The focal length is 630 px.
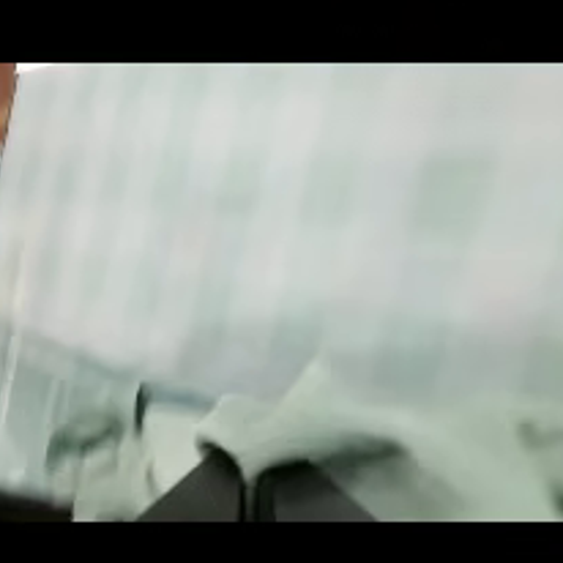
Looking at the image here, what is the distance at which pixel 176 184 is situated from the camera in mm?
474

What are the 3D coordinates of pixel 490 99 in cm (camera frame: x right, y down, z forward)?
(10.1, -8.8, 31.8)

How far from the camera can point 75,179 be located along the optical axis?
57.6 centimetres

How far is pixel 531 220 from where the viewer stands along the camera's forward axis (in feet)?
0.970

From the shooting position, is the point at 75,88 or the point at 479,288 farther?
the point at 75,88

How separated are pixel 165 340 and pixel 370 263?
183mm

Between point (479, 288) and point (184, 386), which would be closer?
point (479, 288)

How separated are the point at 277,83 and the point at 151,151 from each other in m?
0.134

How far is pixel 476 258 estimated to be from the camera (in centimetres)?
30.8

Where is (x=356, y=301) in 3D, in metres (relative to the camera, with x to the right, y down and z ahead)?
(0.042, 0.012, 0.351)

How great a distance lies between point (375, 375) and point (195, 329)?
153 mm

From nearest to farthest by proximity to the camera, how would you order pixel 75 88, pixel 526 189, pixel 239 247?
pixel 526 189, pixel 239 247, pixel 75 88

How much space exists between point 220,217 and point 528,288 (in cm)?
21.7

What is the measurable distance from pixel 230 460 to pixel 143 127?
1.318ft

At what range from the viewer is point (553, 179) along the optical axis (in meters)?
0.292

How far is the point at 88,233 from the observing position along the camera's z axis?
0.549m

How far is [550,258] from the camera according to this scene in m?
0.287

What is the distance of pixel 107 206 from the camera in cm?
53.5

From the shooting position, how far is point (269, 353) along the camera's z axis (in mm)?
390

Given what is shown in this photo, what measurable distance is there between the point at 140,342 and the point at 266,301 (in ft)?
0.440

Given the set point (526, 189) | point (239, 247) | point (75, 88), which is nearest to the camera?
point (526, 189)

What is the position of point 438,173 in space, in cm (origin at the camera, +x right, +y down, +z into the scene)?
(8.0, -5.5, 32.9)

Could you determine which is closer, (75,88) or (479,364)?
(479,364)
